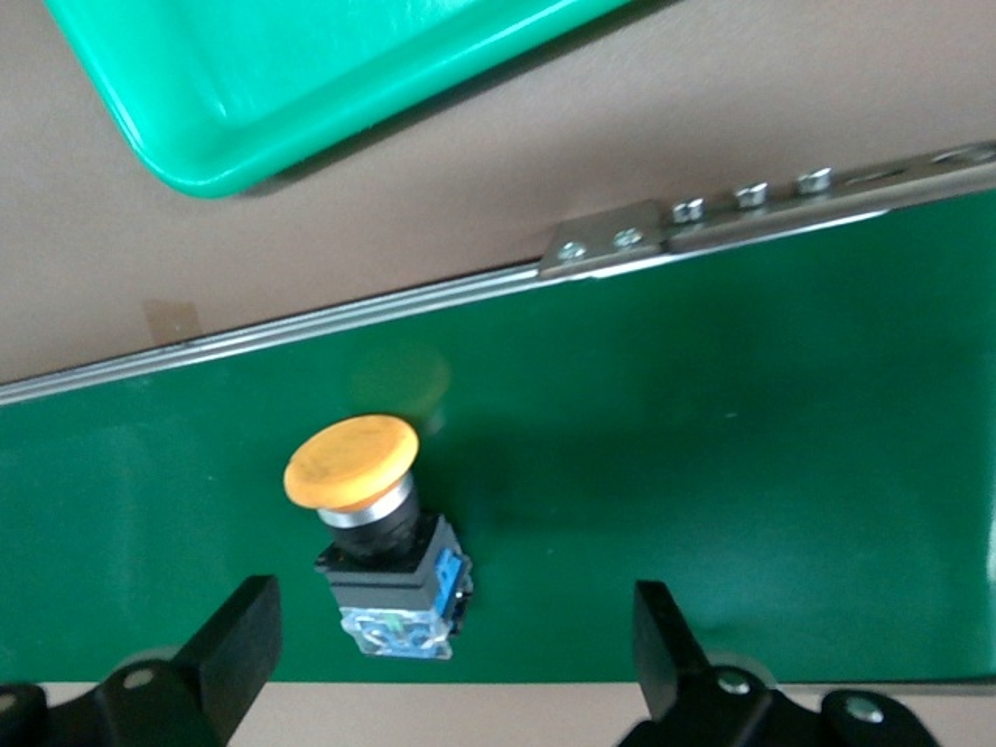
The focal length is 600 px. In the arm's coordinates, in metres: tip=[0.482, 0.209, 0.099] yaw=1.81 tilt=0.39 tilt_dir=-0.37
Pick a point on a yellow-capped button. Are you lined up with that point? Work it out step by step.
Yellow-capped button: at (354, 459)
Where the gripper would land: (492, 516)
Offset right in the picture ≈ -0.035 m
Offset up in the picture ≈ 0.029 m
Picture right, in the arm's axes = (cos(yaw), sin(yaw)) = (cos(1.81), sin(1.81)) = (-0.237, 0.972)
Picture up, in the arm's axes = (-sin(yaw), cos(yaw)) = (-0.972, -0.237)
Move = offset right × picture right + offset up × picture up = -0.035 × (-0.237, 0.972) + 0.029 × (-0.972, -0.237) = (-0.020, -0.041) m
New position = tip + move = (0.482, 0.209) + (-0.020, -0.041) = (0.462, 0.168) m
Distance to move = √((-0.020)² + (-0.041)²) = 0.046 m
Lined up (within 0.02 m)? 0.046 ≥ 0.02, so no
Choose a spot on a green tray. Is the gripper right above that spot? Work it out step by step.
Green tray: at (223, 92)
Where the gripper would land: (492, 516)
Offset right in the picture ≈ -0.116 m
Offset up in the picture ≈ 0.126 m
Picture right, in the arm's axes = (cos(yaw), sin(yaw)) = (cos(1.81), sin(1.81)) = (-0.237, 0.972)
Picture up, in the arm's axes = (-sin(yaw), cos(yaw)) = (-0.972, -0.237)
Move = offset right × picture right + offset up × picture up = -0.116 × (-0.237, 0.972) + 0.126 × (-0.972, -0.237) = (-0.095, -0.143) m
New position = tip + move = (0.482, 0.209) + (-0.095, -0.143) = (0.387, 0.066) m
Distance to move = √((-0.095)² + (-0.143)²) = 0.172 m
Lined up (within 0.02 m)? 0.172 ≥ 0.02, so no
